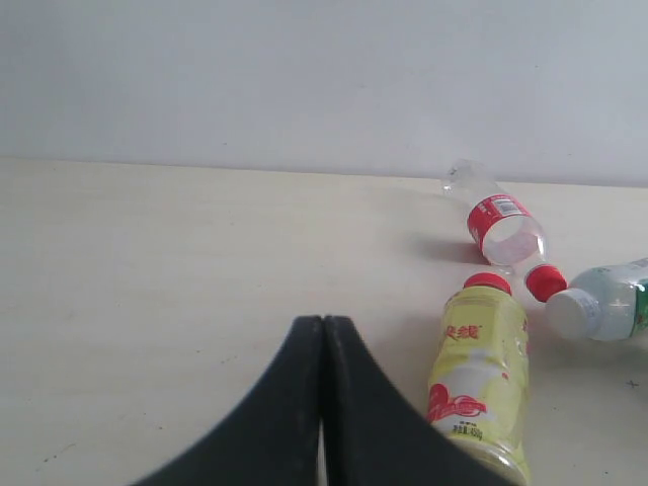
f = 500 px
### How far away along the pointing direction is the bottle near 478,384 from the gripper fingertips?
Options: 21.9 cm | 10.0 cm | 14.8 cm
14.8 cm

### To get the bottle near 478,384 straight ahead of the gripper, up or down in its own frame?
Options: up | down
down

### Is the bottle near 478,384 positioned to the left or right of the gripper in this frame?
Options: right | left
right

